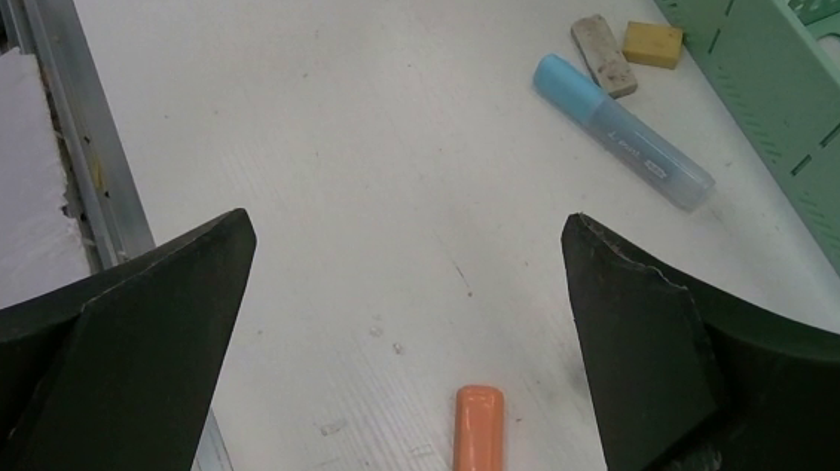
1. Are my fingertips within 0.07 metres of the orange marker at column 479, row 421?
no
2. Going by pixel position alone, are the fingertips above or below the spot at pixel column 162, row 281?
above
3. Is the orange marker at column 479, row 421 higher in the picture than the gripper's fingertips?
no
